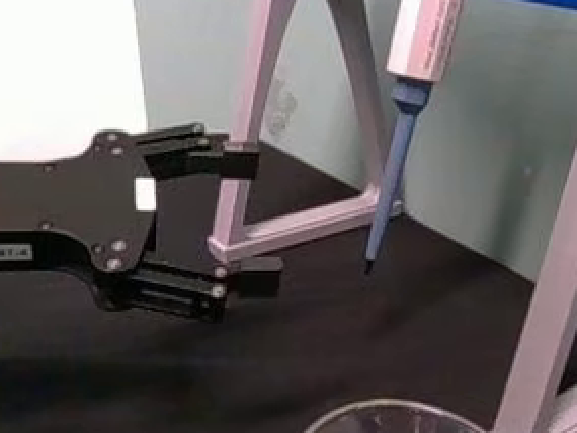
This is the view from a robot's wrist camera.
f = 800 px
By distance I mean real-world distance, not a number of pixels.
Pixel column 154, row 120 is how far from pixel column 482, row 385?
29.8 inches

Please report the distance between the lens and pixel column 355, row 170.
28.2 inches

Compute the depth of pixel column 499, row 385 in camera coordinates.
16.9 inches

Estimate the distance between the camera and pixel column 25, row 290.
21.3 inches

Is the separation between pixel column 154, row 120 and the camera under 84 inches? Yes or no?
yes

